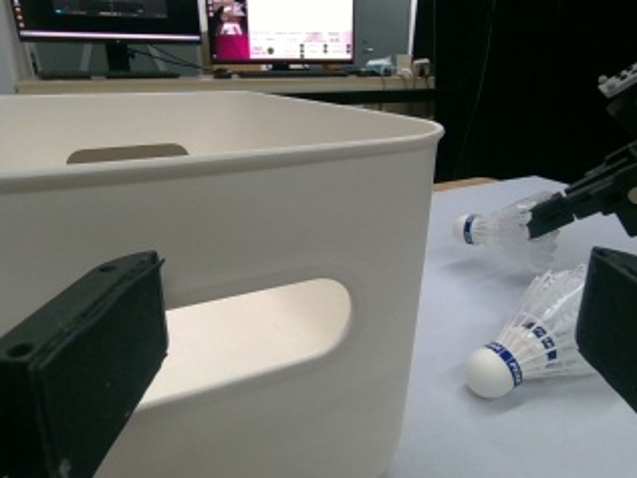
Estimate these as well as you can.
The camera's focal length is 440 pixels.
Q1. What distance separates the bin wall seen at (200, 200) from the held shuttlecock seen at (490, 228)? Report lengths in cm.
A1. 32.8

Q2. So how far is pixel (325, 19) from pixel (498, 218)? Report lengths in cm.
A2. 170.9

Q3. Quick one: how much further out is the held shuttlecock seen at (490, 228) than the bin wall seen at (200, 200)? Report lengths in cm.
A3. 27.7

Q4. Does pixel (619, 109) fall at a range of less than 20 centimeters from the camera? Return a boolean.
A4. False

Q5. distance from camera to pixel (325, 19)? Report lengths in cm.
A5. 181.9

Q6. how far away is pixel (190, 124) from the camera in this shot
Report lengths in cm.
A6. 33.4

